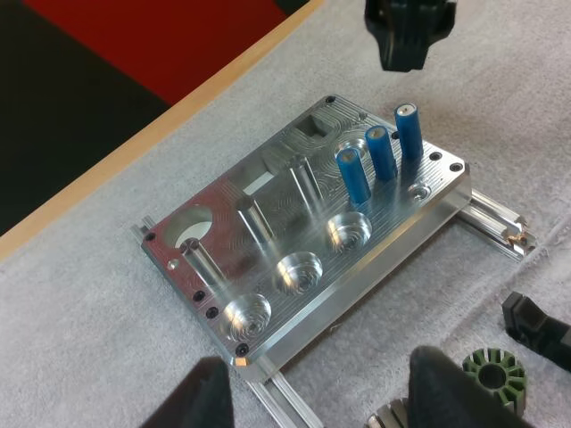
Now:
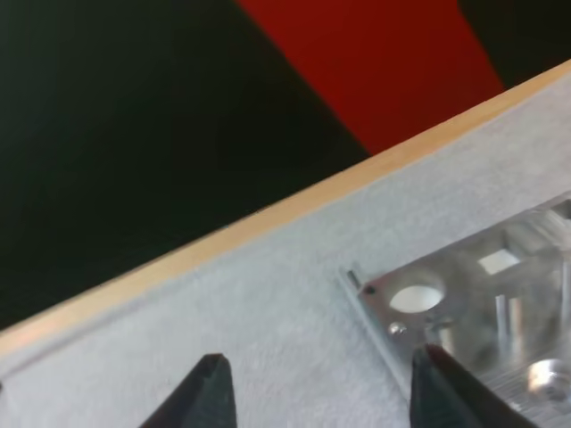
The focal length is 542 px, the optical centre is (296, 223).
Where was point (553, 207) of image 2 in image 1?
[297, 125]
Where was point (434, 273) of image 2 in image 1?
[205, 207]
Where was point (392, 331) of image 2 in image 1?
[171, 268]
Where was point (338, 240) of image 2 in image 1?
[135, 201]
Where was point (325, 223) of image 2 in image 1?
[122, 188]
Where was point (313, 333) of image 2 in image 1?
[118, 292]
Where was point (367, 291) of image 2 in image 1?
[148, 238]
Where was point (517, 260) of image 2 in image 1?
[271, 178]
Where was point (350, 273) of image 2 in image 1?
[144, 228]
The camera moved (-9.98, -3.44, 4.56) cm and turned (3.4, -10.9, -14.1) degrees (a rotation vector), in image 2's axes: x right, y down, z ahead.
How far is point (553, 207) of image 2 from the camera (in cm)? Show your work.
In image 1: (297, 125)
Lens distortion: small
Without the rotation = (297, 125) rotated by (-3.4, 10.9, 14.1) degrees = (420, 172)
Shift in x = 420 - 553 = -133 px
Pixels from centre = 420 - 296 = 124 px
Depth = (focal length * move right - pixels from centre * move ahead) / shift = (542 * (-9.98) - 124 * 4.56) / (-133) = (-5409.16 - 565.44) / (-133) = -5974.6 / (-133) = 44.9 cm
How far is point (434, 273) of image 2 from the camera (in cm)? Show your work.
In image 1: (205, 207)
Lens distortion: small
Without the rotation = (205, 207) rotated by (-3.4, 10.9, 14.1) degrees = (311, 230)
Shift in x = 311 - 434 = -123 px
Pixels from centre = 311 - 296 = 15 px
Depth = (focal length * move right - pixels from centre * move ahead) / shift = (542 * (-9.98) - 15 * 4.56) / (-123) = (-5409.16 - 68.4) / (-123) = -5477.56 / (-123) = 44.5 cm
